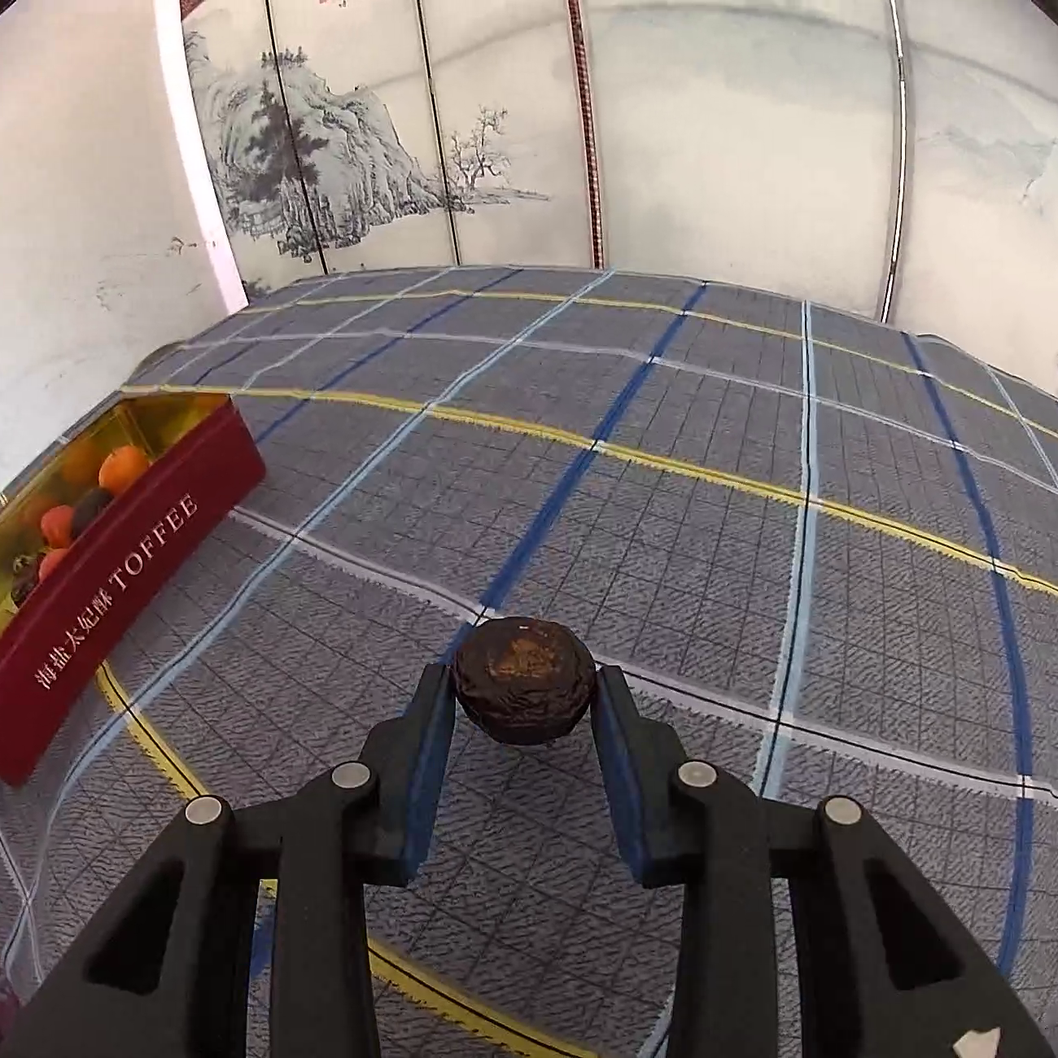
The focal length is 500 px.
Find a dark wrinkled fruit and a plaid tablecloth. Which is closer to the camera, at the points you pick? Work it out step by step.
Dark wrinkled fruit: pixel (525, 680), depth ≈ 11.1 cm
Plaid tablecloth: pixel (688, 522), depth ≈ 19.2 cm
Depths: 11.1 < 19.2
Closer to the camera: dark wrinkled fruit
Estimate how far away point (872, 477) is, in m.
0.20
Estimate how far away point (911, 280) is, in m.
0.49
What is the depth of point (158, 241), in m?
1.15
